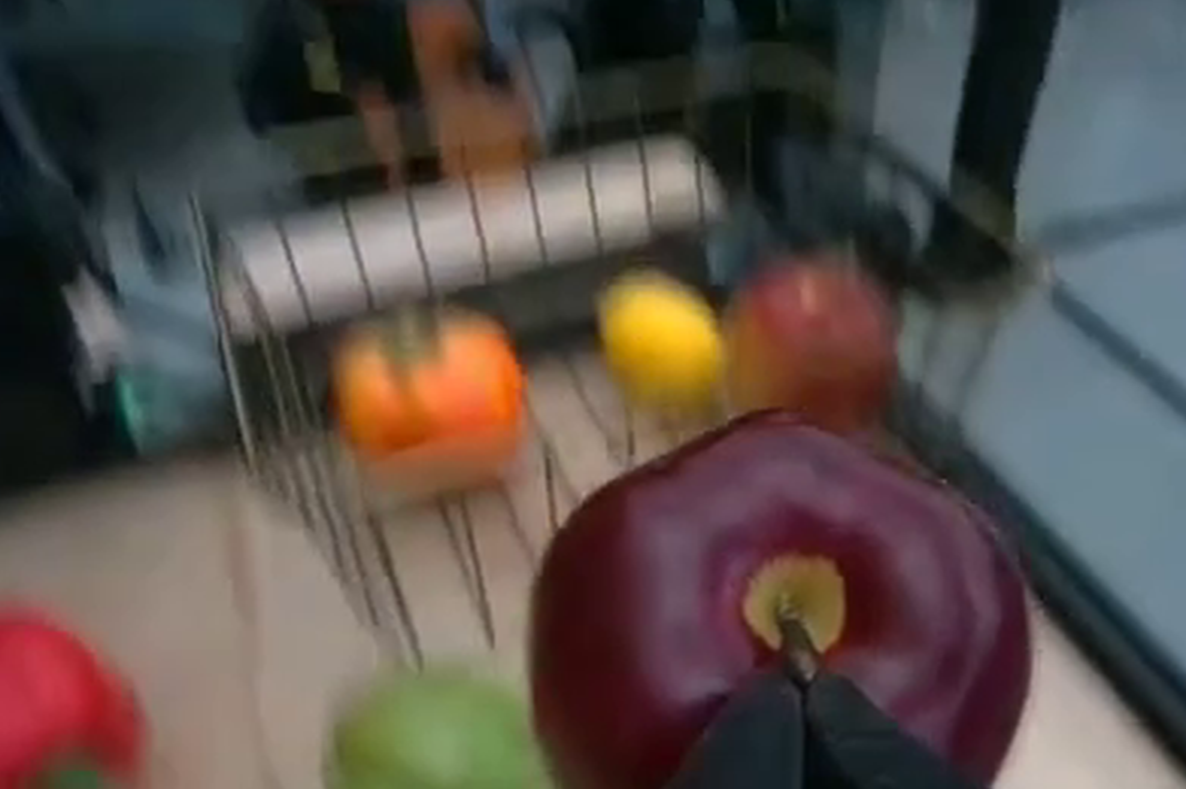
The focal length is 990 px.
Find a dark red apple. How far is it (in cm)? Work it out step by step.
Position in the image: (774, 520)
Edges: (530, 653), (1021, 574)
Apparent size = sqrt((1021 - 530)^2 + (653 - 574)^2) = 497 px
Real size: about 6.7 cm
Depth = focal length * real size / apparent size = 990 * 6.7 / 497 = 13.3 cm
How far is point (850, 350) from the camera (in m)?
0.404
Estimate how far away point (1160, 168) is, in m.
2.484
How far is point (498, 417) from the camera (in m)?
0.423
